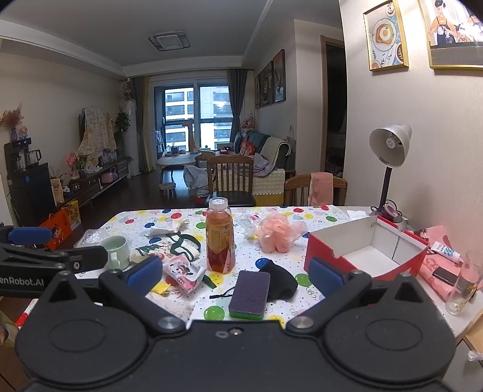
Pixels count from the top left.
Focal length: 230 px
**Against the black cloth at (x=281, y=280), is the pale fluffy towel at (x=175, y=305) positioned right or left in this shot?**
Left.

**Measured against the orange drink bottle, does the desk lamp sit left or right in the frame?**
Right.

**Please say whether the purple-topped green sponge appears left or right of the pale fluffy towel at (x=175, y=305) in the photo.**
Right.

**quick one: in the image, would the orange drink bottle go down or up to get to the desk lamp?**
Up.

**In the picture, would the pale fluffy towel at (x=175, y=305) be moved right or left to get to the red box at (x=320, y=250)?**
Right.

